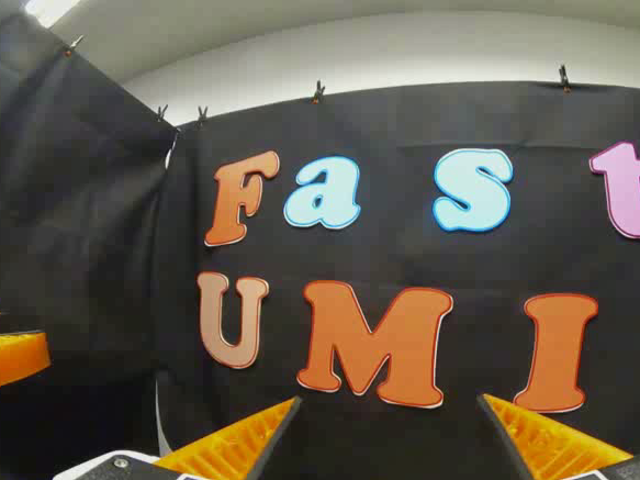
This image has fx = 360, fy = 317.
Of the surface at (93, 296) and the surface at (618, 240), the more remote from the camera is the surface at (93, 296).
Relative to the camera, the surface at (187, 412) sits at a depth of ninety-three centimetres.
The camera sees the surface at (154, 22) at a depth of one hundred fifty-four centimetres.
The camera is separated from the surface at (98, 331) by eighty-eight centimetres.
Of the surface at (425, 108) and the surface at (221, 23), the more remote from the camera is the surface at (221, 23).
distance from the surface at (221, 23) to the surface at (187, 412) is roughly two hundred four centimetres
